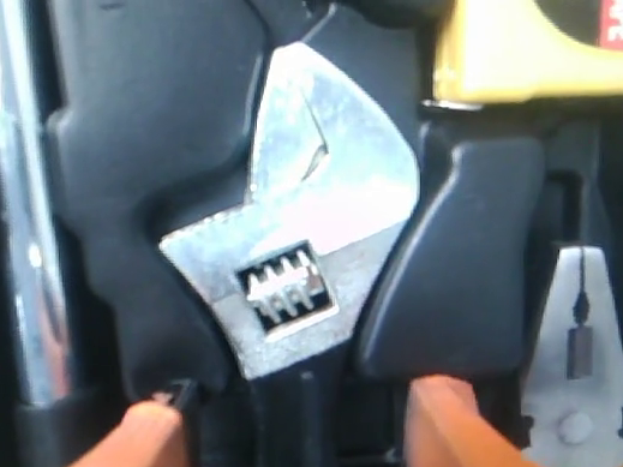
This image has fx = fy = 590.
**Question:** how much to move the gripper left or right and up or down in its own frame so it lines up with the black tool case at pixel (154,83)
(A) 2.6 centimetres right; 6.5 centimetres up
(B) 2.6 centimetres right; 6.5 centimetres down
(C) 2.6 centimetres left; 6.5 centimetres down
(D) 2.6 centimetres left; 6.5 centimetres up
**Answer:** (D) 2.6 centimetres left; 6.5 centimetres up

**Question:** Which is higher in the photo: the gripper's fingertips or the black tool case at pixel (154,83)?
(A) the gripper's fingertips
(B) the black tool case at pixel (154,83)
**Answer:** (B) the black tool case at pixel (154,83)

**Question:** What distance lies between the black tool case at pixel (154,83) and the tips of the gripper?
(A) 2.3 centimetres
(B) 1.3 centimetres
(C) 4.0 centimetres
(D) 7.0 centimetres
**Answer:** (D) 7.0 centimetres

